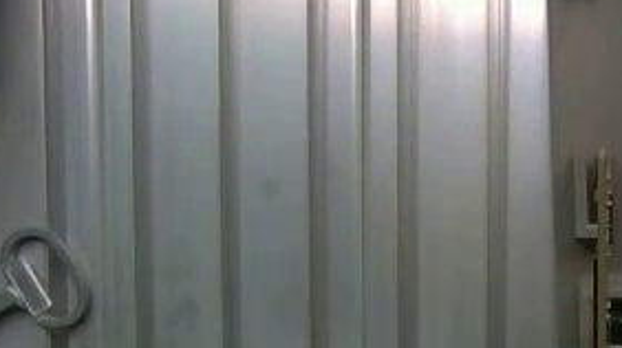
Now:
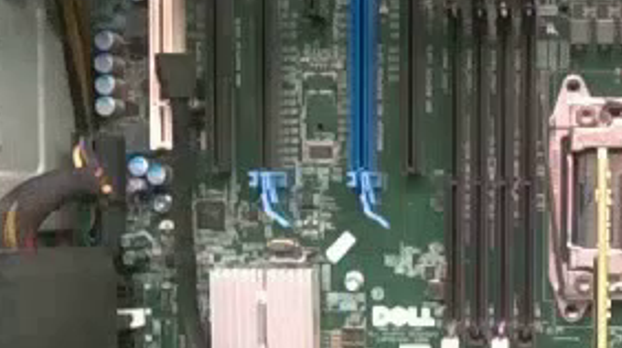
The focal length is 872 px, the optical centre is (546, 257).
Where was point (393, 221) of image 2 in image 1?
out of view
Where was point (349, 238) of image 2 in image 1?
out of view
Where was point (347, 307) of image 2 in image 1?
out of view
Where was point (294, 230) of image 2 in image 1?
out of view
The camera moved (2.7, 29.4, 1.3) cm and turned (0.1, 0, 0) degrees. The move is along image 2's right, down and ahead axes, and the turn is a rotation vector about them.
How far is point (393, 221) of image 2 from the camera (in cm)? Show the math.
Match in image 1: out of view, so can't triangulate
Depth by eye ≈ 36.5 cm
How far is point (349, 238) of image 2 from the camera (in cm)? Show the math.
Match in image 1: out of view, so can't triangulate
Depth by eye ≈ 36.5 cm
